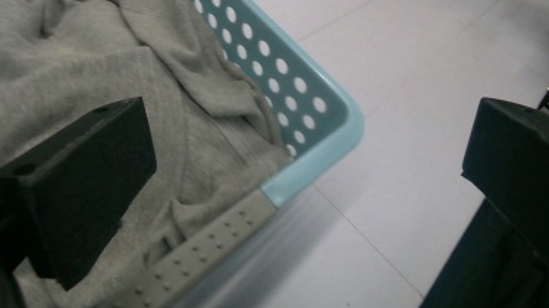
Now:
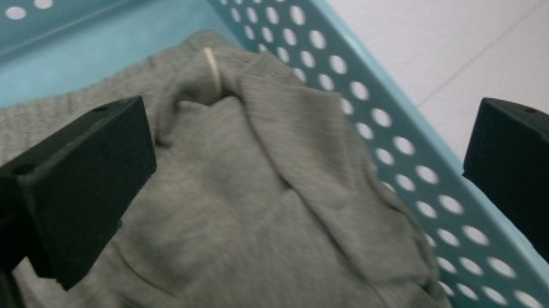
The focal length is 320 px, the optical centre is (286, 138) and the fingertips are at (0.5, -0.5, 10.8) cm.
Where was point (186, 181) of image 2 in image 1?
[63, 49]
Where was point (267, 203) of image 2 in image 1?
[123, 48]
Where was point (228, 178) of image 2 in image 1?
[94, 36]
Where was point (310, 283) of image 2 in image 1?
[154, 105]
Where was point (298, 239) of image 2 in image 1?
[146, 74]
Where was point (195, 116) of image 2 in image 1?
[76, 7]
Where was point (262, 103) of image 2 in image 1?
[131, 0]
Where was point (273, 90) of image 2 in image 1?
out of view
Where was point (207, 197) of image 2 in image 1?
[77, 54]
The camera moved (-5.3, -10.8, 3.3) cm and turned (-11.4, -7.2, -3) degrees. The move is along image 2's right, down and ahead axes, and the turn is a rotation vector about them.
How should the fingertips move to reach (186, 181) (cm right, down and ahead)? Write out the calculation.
Match in image 1: (63, 49)
Lens distortion: small
Without the rotation = (63, 49) rotated by (11.4, 7.2, 3) degrees = (110, -25)
Parallax in y = -25 - 181 = -206 px
Pixels from centre = -25 - 138 = -163 px
Depth = (focal length · move down - pixels from centre · move ahead) / parallax = (320 · (-10.8) - (-163) · 3.3) / (-206) = (-3456 - (-537.9)) / (-206) = -2918.1 / (-206) = 14.2 cm
Right of the camera = (x - centre x) · depth / focal length = (186 - 286) · 14.2 / 320 = -4.4 cm
Down from the camera = (y - centre y) · depth / focal length = (181 - 138) · 14.2 / 320 = 1.9 cm
From the fingertips = (right, down, depth) - fingertips = (-4.4, 1.9, 14.2) - (0.5, -0.5, 10.8) = (-4.9, 2.4, 3.4) cm
Would the fingertips close on that exact spot? no
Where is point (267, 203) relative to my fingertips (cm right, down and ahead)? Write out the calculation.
Match in image 1: (123, 48)
Lens distortion: small
Without the rotation = (123, 48) rotated by (11.4, 7.2, 3) degrees = (167, -26)
Parallax in y = -26 - 203 = -229 px
Pixels from centre = -26 - 138 = -164 px
Depth = (focal length · move down - pixels from centre · move ahead) / parallax = (320 · (-10.8) - (-164) · 3.3) / (-229) = (-3456 - (-541.2)) / (-229) = -2914.8 / (-229) = 12.7 cm
Right of the camera = (x - centre x) · depth / focal length = (267 - 286) · 12.7 / 320 = -0.8 cm
Down from the camera = (y - centre y) · depth / focal length = (203 - 138) · 12.7 / 320 = 2.6 cm
From the fingertips = (right, down, depth) - fingertips = (-0.8, 2.6, 12.7) - (0.5, -0.5, 10.8) = (-1.3, 3.1, 1.9) cm
Would the fingertips close on that exact spot? no
